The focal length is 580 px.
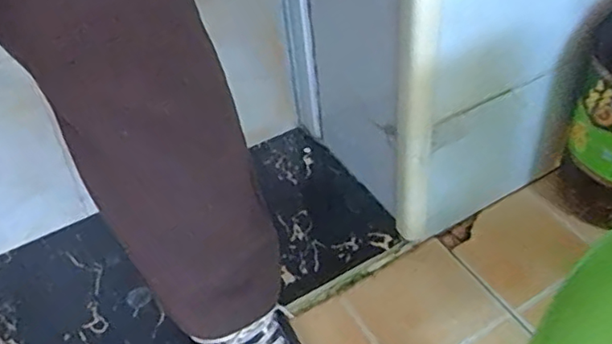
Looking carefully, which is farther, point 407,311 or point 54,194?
point 54,194

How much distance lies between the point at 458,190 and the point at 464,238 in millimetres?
68

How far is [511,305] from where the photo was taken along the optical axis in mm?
676

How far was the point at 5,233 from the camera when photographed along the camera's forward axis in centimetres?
80.8

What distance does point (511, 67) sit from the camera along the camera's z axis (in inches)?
25.44

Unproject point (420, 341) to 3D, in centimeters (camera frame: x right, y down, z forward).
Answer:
(12.8, 18.9, 64.8)

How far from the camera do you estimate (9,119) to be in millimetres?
1018

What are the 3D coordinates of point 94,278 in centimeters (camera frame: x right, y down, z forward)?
(-25.9, 13.1, 73.1)

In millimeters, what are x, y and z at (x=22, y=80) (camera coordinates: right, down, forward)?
(-522, -169, 1096)

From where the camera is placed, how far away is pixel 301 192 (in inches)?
32.04

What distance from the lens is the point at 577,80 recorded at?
2.150 ft

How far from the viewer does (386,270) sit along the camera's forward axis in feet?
2.34

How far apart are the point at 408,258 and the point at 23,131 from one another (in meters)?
0.66

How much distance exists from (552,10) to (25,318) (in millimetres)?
706

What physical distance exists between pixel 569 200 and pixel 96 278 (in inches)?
24.58

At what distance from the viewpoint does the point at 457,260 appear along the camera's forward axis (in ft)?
2.39

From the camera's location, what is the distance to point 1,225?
815 mm

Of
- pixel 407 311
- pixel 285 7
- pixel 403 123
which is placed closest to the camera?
pixel 403 123

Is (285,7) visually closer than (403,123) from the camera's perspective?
No

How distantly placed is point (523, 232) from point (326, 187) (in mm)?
273

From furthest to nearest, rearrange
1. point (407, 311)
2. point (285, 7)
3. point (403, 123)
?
point (285, 7)
point (407, 311)
point (403, 123)

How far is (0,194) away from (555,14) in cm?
77.6
